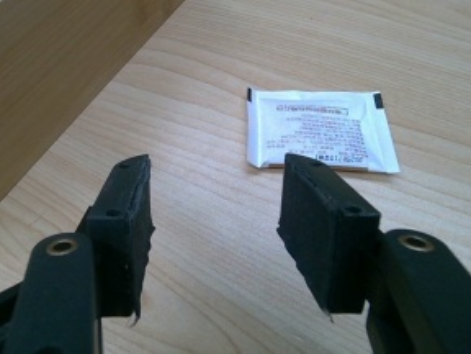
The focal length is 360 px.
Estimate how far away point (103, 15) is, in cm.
18.3
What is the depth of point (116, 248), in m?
0.071
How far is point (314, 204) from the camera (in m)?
0.079
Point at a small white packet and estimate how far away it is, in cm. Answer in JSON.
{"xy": [326, 127], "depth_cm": 17.2}
